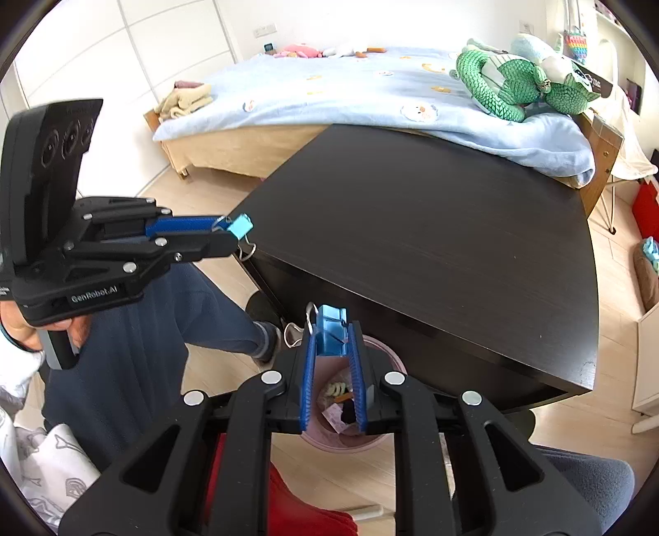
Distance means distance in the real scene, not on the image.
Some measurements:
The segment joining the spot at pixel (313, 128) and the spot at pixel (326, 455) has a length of 816 mm.
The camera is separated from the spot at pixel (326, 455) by 470 mm.
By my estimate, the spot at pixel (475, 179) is 356 mm from the camera.
